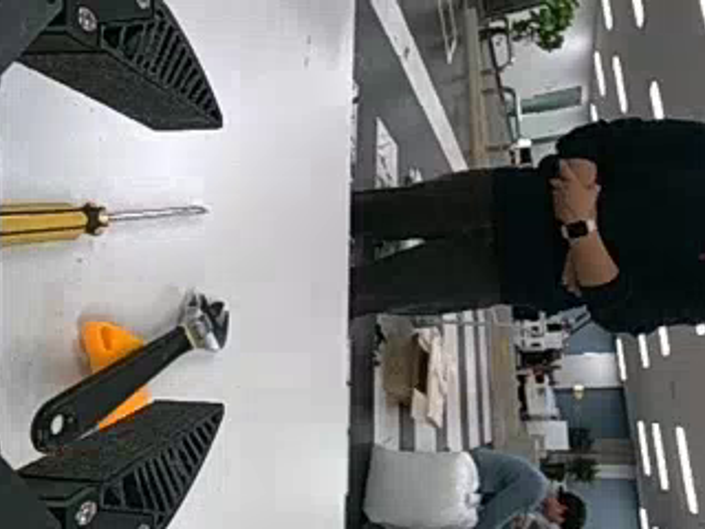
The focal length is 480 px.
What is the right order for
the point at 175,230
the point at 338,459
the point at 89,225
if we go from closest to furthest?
the point at 89,225, the point at 175,230, the point at 338,459

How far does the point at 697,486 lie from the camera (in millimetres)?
6611

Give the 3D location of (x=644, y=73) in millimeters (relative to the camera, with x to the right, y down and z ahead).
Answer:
(4656, -3051, 7170)

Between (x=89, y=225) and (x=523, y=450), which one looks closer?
(x=89, y=225)

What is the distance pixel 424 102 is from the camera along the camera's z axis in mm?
4511

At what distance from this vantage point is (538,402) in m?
9.238

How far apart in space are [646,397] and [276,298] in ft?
37.453

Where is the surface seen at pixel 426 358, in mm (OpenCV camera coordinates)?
(477, 599, 3036)

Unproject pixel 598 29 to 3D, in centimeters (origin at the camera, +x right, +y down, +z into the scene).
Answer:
(541.5, -518.9, 999.9)

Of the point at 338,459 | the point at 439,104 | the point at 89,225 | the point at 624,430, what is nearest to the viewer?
the point at 89,225

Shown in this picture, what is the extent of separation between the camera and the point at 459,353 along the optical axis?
5055 millimetres

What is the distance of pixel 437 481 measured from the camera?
2.279 meters

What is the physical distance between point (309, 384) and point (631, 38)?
31.871ft

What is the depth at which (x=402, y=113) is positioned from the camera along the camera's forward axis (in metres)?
3.765

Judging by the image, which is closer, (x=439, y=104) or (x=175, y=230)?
(x=175, y=230)

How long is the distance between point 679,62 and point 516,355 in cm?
593.5

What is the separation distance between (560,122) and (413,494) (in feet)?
39.591

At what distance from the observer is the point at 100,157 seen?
329 mm

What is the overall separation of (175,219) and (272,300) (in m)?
0.143

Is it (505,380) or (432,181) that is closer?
(432,181)

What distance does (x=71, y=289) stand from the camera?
301mm

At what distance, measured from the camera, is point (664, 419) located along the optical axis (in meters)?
8.378

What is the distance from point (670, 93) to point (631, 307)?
21.505 ft
